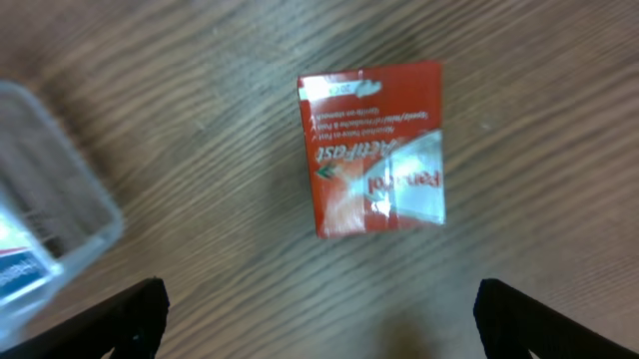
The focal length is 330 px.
<question>The container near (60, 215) sideways from the fingers: how far (centimetres)? Format: JSON Count right as positive.</question>
<answer>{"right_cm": -13.8}</answer>
<question>The small red box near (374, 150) sideways from the fingers: how far (centimetres)? Format: JSON Positive means right.</question>
<answer>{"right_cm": 2.9}</answer>
<question>What forward advance puts the fingertips level with the small red box (centimetres)? Format: JSON</question>
<answer>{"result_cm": 8.3}</answer>
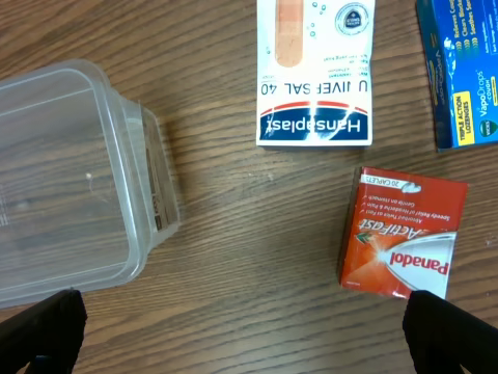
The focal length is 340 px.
<question>The blue cardboard carton near (497, 68) sideways from the fingers: how far (centimetres)? Format: JSON Count right as positive.</question>
<answer>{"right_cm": 16.6}</answer>
<question>What forward advance puts the fingertips level with the blue cardboard carton near (497, 68) (centimetres)? Format: JSON</question>
<answer>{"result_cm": 15.7}</answer>
